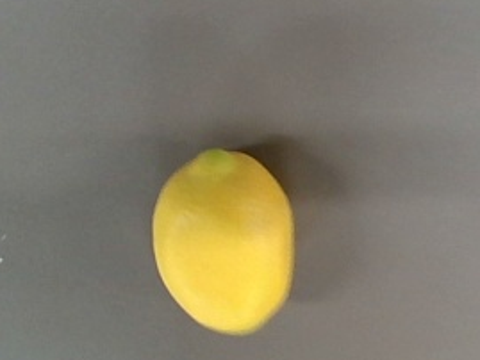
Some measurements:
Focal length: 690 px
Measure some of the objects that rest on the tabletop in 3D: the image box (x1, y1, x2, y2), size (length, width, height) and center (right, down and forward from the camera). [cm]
yellow lemon: [152, 150, 294, 335], [8.1, 6.0, 5.0], [-0.3, 2.5, 33.4] cm

